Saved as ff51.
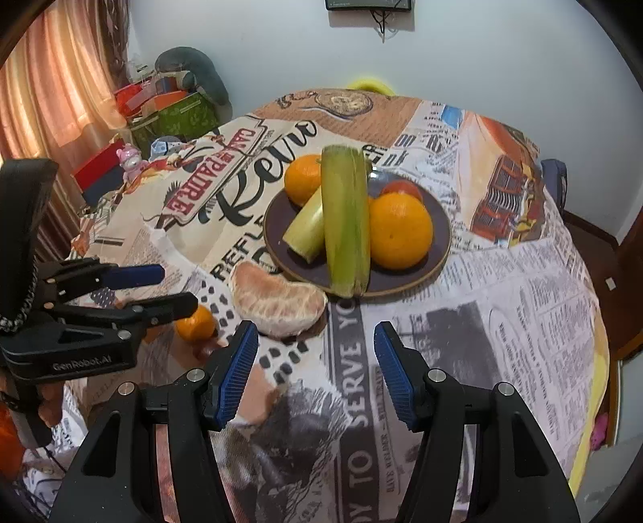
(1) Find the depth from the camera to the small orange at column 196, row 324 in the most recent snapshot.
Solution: 176 mm from the camera.
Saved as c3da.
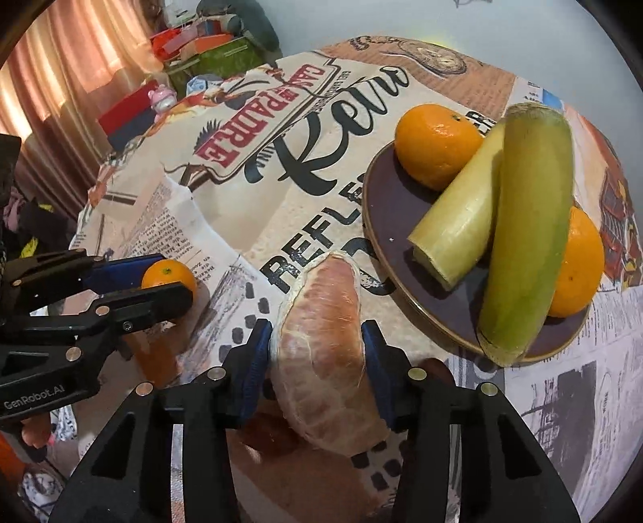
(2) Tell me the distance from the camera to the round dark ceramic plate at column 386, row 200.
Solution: Close to 151 mm.
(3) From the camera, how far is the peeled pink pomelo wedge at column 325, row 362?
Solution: It's about 98 mm away.
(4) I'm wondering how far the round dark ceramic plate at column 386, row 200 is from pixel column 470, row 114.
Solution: Best guess: 227 mm.
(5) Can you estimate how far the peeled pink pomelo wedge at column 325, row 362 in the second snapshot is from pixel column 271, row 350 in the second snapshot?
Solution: roughly 25 mm
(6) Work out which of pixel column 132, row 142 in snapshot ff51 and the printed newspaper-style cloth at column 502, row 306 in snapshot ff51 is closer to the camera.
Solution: Looks like the printed newspaper-style cloth at column 502, row 306 in snapshot ff51.
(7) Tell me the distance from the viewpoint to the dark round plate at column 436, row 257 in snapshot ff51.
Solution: The dark round plate at column 436, row 257 in snapshot ff51 sits about 205 mm away.
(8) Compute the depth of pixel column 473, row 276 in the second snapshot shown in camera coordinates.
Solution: About 126 mm.
